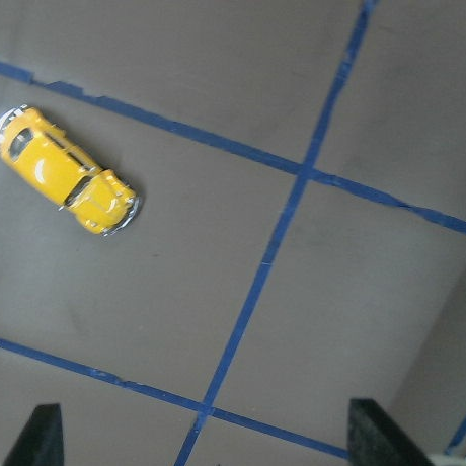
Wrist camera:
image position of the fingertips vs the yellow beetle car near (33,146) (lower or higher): lower
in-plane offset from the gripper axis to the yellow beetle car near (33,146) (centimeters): 11 left, 11 up
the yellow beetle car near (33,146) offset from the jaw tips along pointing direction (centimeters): 21
